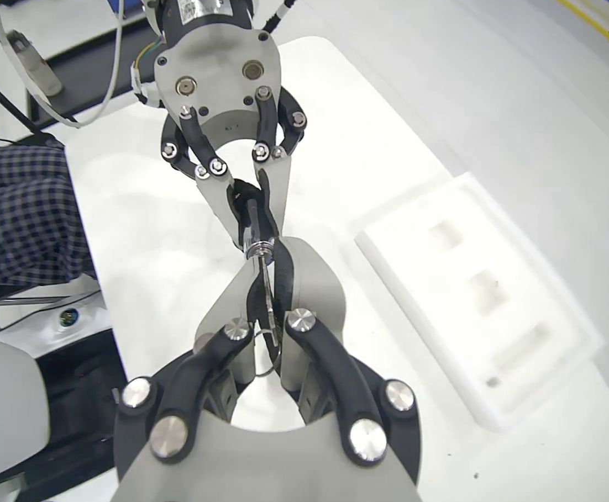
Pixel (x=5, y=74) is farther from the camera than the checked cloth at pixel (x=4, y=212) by 92.7 cm.
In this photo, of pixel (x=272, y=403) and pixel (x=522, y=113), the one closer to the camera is pixel (x=272, y=403).
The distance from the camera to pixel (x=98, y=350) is 62.3 cm.
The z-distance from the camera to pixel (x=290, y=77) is 54.0 cm.
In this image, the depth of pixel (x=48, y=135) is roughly 62.5 cm.
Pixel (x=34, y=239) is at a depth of 46.7 cm.
